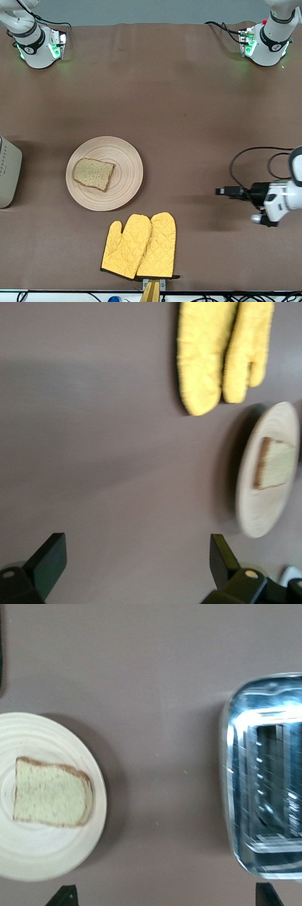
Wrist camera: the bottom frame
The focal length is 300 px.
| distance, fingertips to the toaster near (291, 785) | 9.9 inches |
